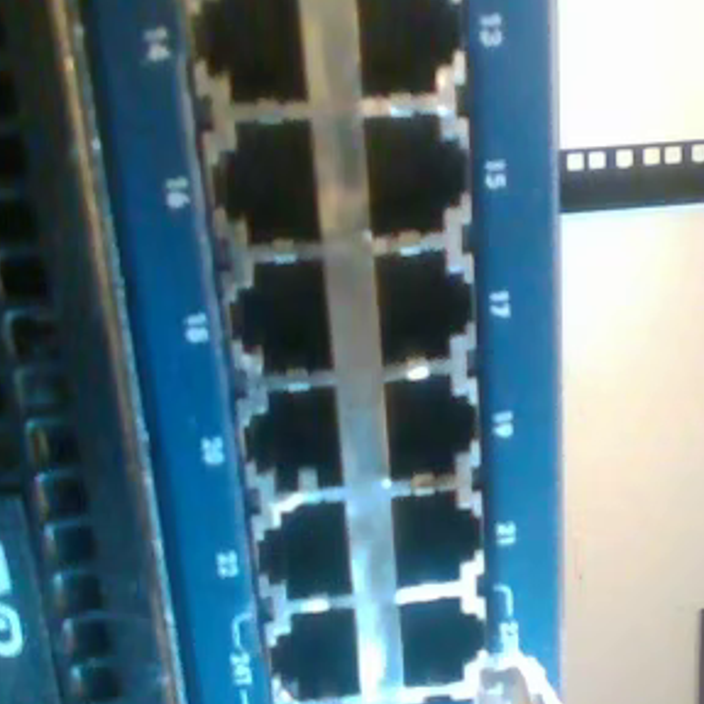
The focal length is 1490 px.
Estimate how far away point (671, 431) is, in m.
2.96
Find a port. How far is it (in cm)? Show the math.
Location: (414, 165)
Edge pixels: (413, 115), (421, 232)
Apparent span = √((421 − 413)² + (232 − 115)²) = 117 px
Actual span ≈ 1.2 cm
Distance from the camera = focal length × actual span ÷ apparent span = 1490 × 1.2 ÷ 117 = 15.3 cm
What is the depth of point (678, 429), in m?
2.96
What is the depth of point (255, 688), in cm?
17.1
